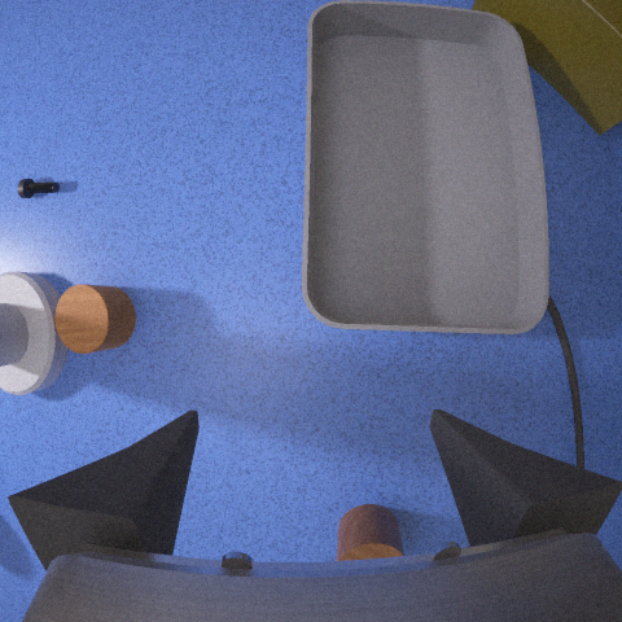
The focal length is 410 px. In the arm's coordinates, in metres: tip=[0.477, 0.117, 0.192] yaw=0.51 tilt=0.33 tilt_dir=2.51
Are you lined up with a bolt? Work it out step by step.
Bolt: at (34, 188)
Going straight down, the gripper lands at: (330, 362)
Gap right in the image ≈ -0.211 m
Gap up in the image ≈ 0.117 m
Image right, in the arm's axes = (cos(yaw), sin(yaw)) = (cos(0.51), sin(0.51)) = (0.873, 0.488)
Image up, in the arm's axes = (-sin(yaw), cos(yaw)) = (-0.488, 0.873)
Move = gap right × image right + gap up × image up = -0.211 × (0.873, 0.488) + 0.117 × (-0.488, 0.873) = (-0.241, -0.001) m
New position = tip + move = (0.477, 0.117) + (-0.241, -0.001) = (0.236, 0.116) m
Distance to move = √((-0.241)² + (-0.001)²) = 0.241 m
Lined up (within 0.02 m)? 0.241 ≥ 0.02, so no
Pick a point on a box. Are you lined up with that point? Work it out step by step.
Box: at (596, 52)
Going straight down, the gripper lands at: (330, 362)
Gap right in the image ≈ 0.161 m
Gap up in the image ≈ 0.183 m
Image right, in the arm's axes = (cos(yaw), sin(yaw)) = (cos(0.51), sin(0.51)) = (0.873, 0.488)
Image up, in the arm's axes = (-sin(yaw), cos(yaw)) = (-0.488, 0.873)
Move = gap right × image right + gap up × image up = 0.161 × (0.873, 0.488) + 0.183 × (-0.488, 0.873) = (0.051, 0.238) m
New position = tip + move = (0.477, 0.117) + (0.051, 0.238) = (0.528, 0.355) m
Distance to move = √(0.051² + 0.238²) = 0.243 m
Lined up (within 0.02 m)? 0.243 ≥ 0.02, so no
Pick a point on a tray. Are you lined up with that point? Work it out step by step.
Tray: at (421, 172)
Going straight down, the gripper lands at: (330, 362)
Gap right in the image ≈ 0.054 m
Gap up in the image ≈ 0.112 m
Image right, in the arm's axes = (cos(yaw), sin(yaw)) = (cos(0.51), sin(0.51)) = (0.873, 0.488)
Image up, in the arm's axes = (-sin(yaw), cos(yaw)) = (-0.488, 0.873)
Move = gap right × image right + gap up × image up = 0.054 × (0.873, 0.488) + 0.112 × (-0.488, 0.873) = (-0.008, 0.124) m
New position = tip + move = (0.477, 0.117) + (-0.008, 0.124) = (0.469, 0.241) m
Distance to move = √((-0.008)² + 0.124²) = 0.124 m
Lined up (within 0.02 m)? 0.124 ≥ 0.02, so no
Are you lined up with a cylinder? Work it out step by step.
Cylinder: at (368, 534)
Going straight down, the gripper lands at: (330, 362)
Gap right in the image ≈ 0.026 m
Gap up in the image ≈ -0.090 m
Image right, in the arm's axes = (cos(yaw), sin(yaw)) = (cos(0.51), sin(0.51)) = (0.873, 0.488)
Image up, in the arm's axes = (-sin(yaw), cos(yaw)) = (-0.488, 0.873)
Move = gap right × image right + gap up × image up = 0.026 × (0.873, 0.488) + (-0.090) × (-0.488, 0.873) = (0.067, -0.066) m
New position = tip + move = (0.477, 0.117) + (0.067, -0.066) = (0.544, 0.051) m
Distance to move = √(0.067² + (-0.066)²) = 0.094 m
Lined up (within 0.02 m)? 0.094 ≥ 0.02, so no
